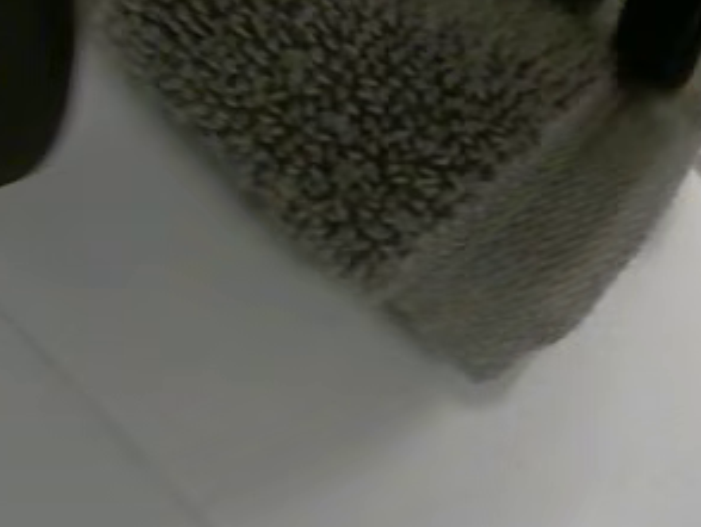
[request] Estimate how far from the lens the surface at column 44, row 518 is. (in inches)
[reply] Roughly 4.3 inches.
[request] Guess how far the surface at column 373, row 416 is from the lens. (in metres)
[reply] 0.129 metres, roughly.
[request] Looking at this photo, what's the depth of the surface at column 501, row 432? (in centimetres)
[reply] That's 13.9 centimetres.
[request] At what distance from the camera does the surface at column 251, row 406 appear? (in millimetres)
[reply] Maybe 121 millimetres.
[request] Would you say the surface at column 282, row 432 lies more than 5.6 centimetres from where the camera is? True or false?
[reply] true
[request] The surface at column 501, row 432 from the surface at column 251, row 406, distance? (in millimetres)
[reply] Just about 39 millimetres.
